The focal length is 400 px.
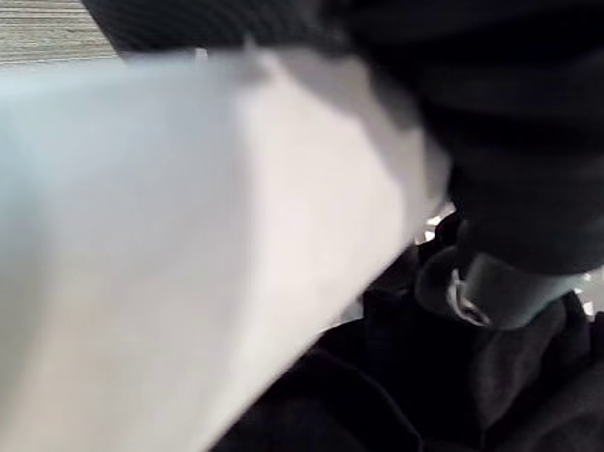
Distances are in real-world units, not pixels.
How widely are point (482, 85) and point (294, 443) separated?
0.318 feet

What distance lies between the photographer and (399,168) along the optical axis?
0.069m

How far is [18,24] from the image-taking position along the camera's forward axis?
0.697 m

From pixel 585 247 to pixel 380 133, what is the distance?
36 mm

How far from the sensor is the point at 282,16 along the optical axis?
0.188 feet

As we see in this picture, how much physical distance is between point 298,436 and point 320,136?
84 mm

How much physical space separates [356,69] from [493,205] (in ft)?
0.102

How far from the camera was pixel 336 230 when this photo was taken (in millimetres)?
62

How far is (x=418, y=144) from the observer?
0.226 feet

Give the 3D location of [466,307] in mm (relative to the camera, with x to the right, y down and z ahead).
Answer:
(39, 19, 95)

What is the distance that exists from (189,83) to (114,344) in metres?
0.032

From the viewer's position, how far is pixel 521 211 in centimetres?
6.2

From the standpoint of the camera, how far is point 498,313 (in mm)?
90

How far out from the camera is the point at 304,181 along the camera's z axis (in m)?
0.057

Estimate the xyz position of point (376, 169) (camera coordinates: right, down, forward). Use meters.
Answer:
(0.012, -0.009, 0.066)

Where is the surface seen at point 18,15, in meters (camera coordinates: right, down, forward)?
(-0.488, -0.362, 0.704)

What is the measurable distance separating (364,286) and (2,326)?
6.0cm

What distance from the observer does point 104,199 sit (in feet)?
0.161
